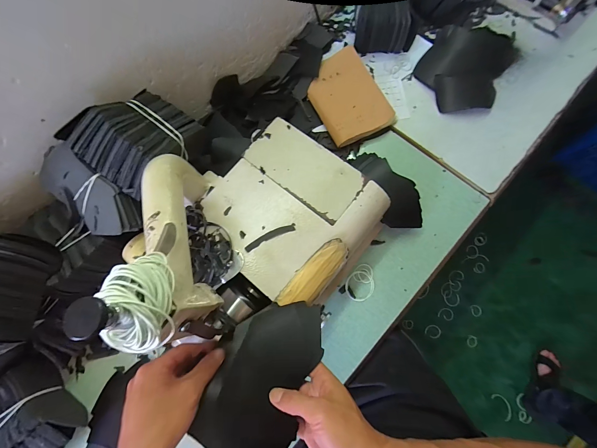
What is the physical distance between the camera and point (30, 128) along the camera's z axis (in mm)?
360

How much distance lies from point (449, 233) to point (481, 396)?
45.34 inches

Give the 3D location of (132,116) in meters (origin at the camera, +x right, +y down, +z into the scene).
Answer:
(-0.228, -0.148, 0.372)

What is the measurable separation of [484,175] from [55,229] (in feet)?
2.513

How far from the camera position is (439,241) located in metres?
0.512

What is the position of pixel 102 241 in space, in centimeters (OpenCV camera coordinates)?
(-27.8, 2.6, 38.5)

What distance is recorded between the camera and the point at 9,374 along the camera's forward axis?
1.375 ft

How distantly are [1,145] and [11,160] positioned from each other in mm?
25

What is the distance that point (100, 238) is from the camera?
384 millimetres

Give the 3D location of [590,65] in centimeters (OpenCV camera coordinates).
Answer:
(67.4, -36.6, 62.5)

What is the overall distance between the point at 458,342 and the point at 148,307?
143.9 cm

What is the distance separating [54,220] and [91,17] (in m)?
0.284

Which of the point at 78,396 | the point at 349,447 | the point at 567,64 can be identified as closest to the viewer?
the point at 349,447

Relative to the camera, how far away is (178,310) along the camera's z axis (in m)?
0.217

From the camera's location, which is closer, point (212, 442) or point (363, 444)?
point (363, 444)

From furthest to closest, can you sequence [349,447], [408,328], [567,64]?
[408,328]
[567,64]
[349,447]

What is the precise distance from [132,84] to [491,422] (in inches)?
68.34

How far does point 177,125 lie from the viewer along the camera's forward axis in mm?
395

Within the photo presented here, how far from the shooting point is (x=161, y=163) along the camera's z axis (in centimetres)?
30.7

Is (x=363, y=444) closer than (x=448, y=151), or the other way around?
(x=363, y=444)

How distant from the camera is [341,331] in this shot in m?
0.481

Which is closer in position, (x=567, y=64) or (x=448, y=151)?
(x=448, y=151)

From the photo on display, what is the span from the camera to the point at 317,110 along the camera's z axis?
587 millimetres
